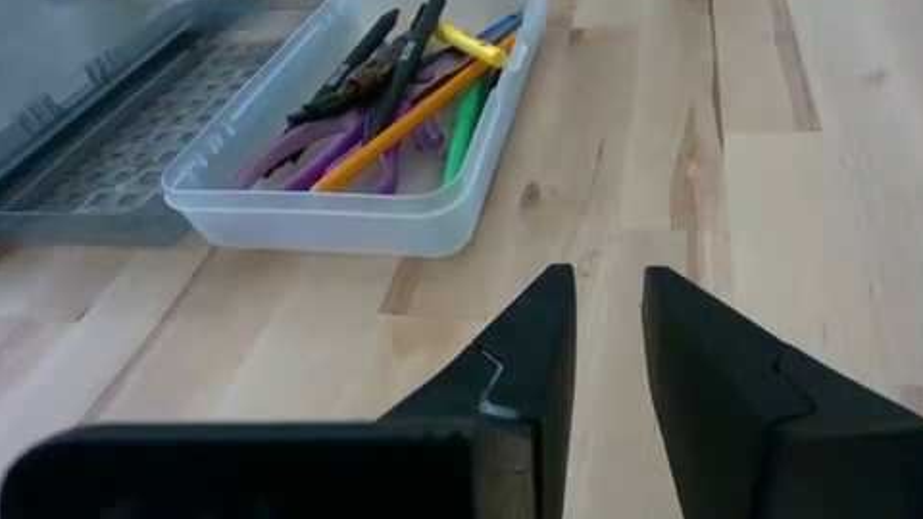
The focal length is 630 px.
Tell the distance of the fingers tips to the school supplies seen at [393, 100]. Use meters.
0.221
